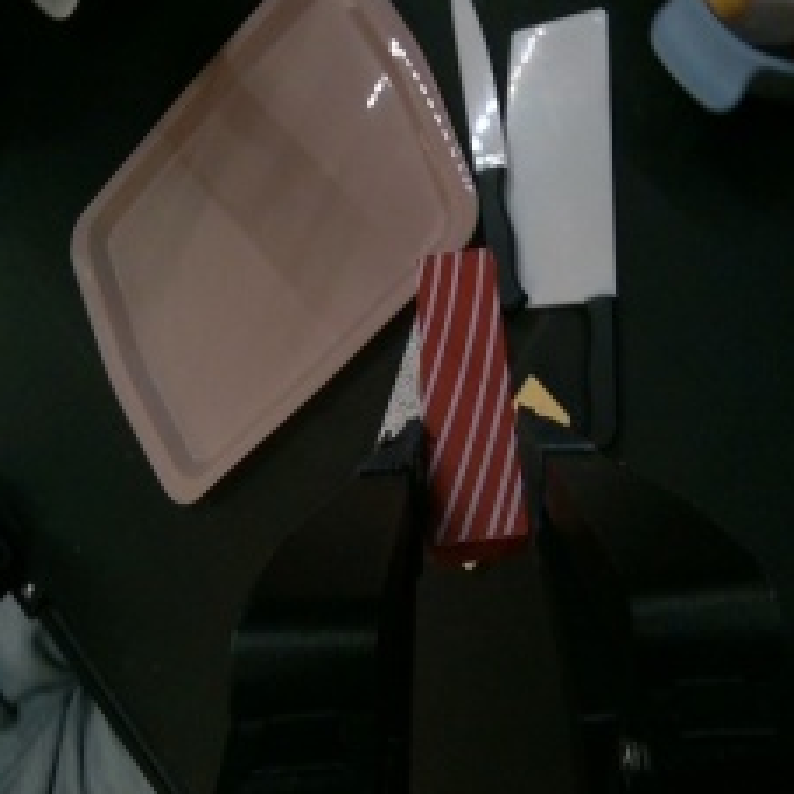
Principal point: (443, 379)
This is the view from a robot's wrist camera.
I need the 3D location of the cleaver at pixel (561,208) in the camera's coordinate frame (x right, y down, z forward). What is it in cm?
(5.4, -5.9, 25.0)
